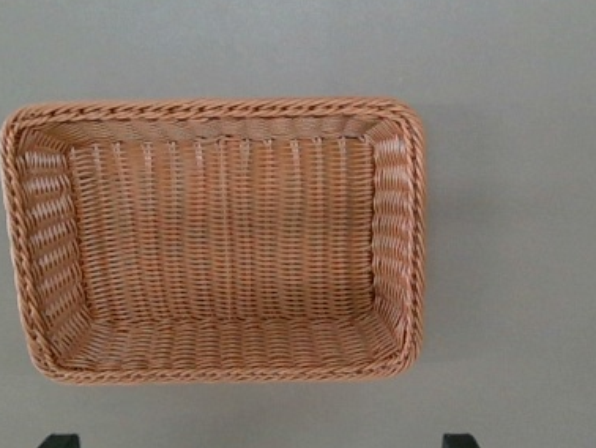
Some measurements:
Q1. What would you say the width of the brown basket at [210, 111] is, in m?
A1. 0.238

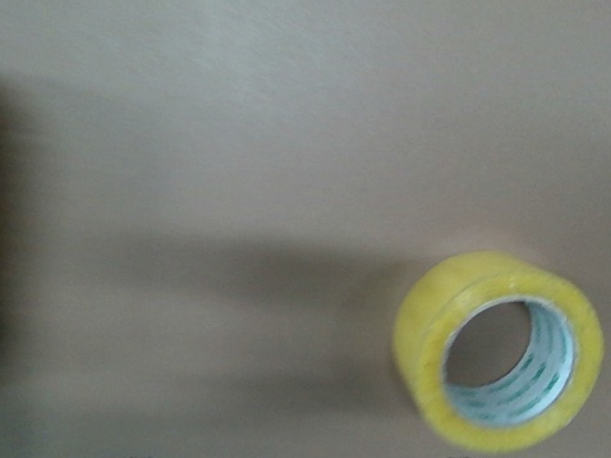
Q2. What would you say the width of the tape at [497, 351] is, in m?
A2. 0.120

